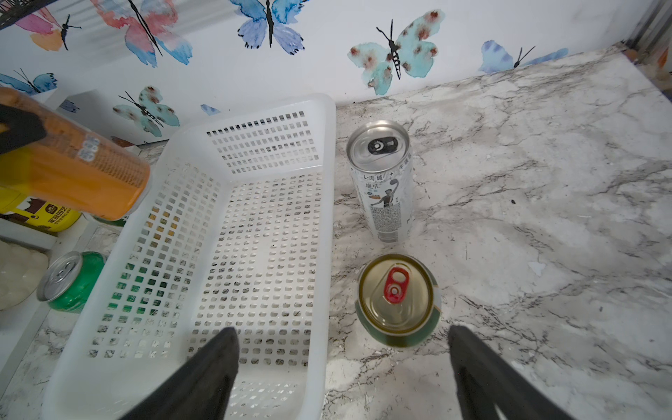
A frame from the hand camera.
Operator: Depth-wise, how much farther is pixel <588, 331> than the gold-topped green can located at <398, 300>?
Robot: 5.4 cm
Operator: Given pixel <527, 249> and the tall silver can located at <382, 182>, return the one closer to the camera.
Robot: the tall silver can located at <382, 182>
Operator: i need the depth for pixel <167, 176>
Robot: 32.6 cm
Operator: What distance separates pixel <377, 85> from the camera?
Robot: 44.0 cm
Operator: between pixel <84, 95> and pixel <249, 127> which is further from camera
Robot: pixel <84, 95>
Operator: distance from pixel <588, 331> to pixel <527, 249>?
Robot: 8.1 cm
